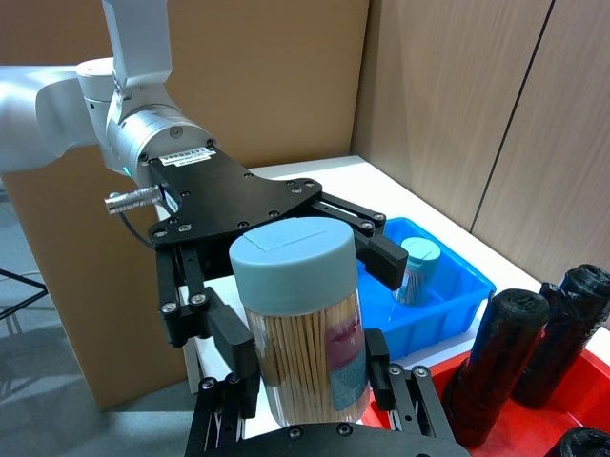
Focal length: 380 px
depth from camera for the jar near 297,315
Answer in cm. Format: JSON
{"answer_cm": 12.5}
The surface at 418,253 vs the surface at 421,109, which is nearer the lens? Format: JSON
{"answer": "surface at 418,253"}
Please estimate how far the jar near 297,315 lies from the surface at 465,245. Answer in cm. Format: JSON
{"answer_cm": 58.0}
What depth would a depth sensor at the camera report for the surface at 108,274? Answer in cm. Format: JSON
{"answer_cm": 79.7}
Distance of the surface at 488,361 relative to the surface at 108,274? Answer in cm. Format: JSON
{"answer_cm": 75.5}
